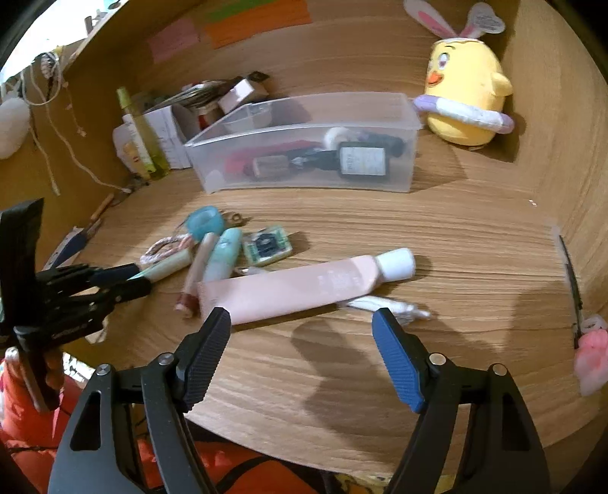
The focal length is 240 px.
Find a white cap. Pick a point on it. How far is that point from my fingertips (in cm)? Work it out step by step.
Where the fingertips would meet: pixel (301, 317), depth ≈ 12.9 cm
White cap: pixel (398, 265), depth ≈ 14.1 cm
Forward = object depth − fingertip depth = 14.1 − 12.9 = 1.2 cm
Right of the fingertips ≈ 6.2 cm
Down from the fingertips ≈ -2.9 cm
Distance = √(forward² + right² + down²) = √(1.2² + 6.2² + (-2.9)²) = 6.9 cm
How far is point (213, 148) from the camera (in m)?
0.237
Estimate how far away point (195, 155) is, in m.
0.249
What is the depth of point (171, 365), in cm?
6.7
